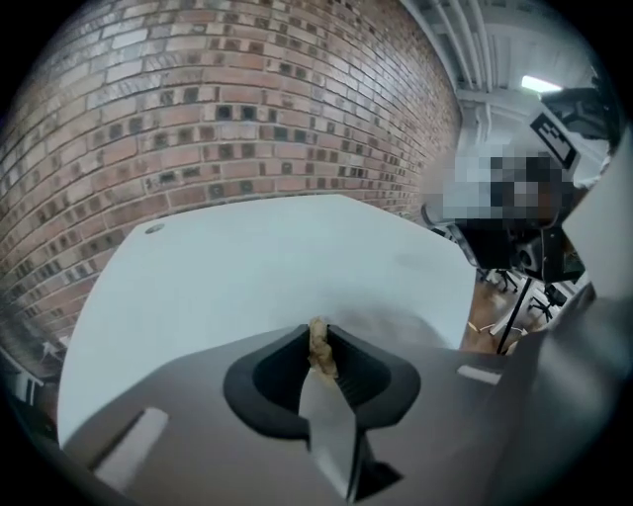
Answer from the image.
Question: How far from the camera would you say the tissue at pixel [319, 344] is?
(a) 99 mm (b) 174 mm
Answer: a

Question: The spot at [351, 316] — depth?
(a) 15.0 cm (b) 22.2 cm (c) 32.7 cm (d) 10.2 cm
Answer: a

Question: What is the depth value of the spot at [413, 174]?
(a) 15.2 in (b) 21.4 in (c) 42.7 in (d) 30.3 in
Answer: c

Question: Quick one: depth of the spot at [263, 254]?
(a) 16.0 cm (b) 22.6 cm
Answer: b

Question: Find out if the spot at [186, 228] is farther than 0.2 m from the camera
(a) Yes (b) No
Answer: a

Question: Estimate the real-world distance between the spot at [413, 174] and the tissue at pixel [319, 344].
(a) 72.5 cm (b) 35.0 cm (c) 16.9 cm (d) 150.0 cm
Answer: d

